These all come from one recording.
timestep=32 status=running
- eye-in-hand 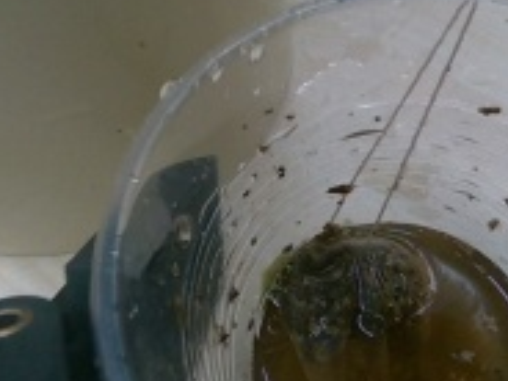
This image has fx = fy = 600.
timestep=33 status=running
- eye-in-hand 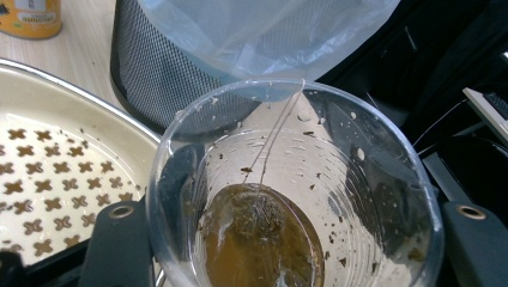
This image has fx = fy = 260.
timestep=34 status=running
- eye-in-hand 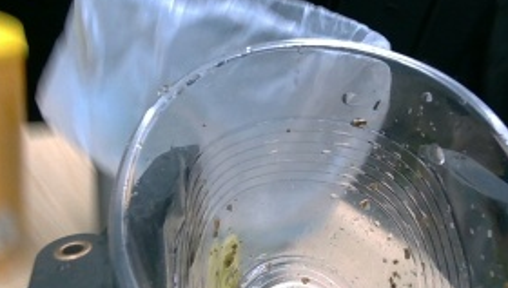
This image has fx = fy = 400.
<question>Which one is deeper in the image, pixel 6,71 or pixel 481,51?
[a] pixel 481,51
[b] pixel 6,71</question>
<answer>[a] pixel 481,51</answer>
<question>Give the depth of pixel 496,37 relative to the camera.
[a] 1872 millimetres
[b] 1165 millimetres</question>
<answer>[a] 1872 millimetres</answer>
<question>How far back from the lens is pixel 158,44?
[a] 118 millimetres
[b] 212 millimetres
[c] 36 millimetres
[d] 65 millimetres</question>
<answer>[b] 212 millimetres</answer>
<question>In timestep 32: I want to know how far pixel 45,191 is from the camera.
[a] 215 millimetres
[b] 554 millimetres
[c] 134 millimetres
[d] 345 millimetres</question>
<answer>[c] 134 millimetres</answer>
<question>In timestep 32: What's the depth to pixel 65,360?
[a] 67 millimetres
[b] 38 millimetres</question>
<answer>[a] 67 millimetres</answer>
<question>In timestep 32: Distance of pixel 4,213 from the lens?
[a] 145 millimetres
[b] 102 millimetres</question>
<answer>[a] 145 millimetres</answer>
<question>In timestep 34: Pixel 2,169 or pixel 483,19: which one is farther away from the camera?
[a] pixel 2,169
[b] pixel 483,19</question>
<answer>[b] pixel 483,19</answer>
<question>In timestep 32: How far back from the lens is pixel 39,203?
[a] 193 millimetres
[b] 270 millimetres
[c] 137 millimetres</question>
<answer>[c] 137 millimetres</answer>
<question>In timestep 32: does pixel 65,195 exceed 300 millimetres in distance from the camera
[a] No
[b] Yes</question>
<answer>[a] No</answer>
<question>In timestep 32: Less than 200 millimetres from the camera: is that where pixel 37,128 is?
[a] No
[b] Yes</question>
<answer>[b] Yes</answer>
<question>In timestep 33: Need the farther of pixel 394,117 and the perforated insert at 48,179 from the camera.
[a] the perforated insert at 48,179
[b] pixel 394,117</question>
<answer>[b] pixel 394,117</answer>
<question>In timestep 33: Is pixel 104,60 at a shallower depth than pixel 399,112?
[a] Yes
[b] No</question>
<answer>[a] Yes</answer>
